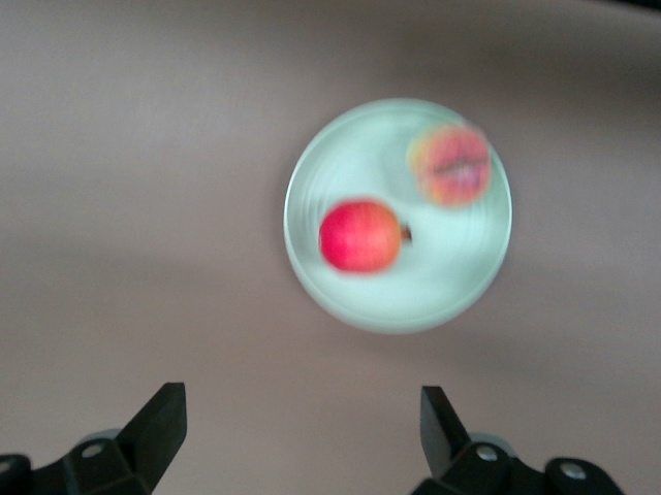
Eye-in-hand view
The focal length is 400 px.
Of the round red fruit and the plain brown table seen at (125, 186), the one farther from the camera is the plain brown table.
In reality, the round red fruit is 7.8 centimetres wide.
From where the picture was taken, the round pale green plastic plate is about 42.7 centimetres away.
Measured in 3D, the distance from the plain brown table to the round red fruit seen at (358, 235) is 26.1 centimetres.
The physical width of the round pale green plastic plate comes out to 22.9 centimetres.
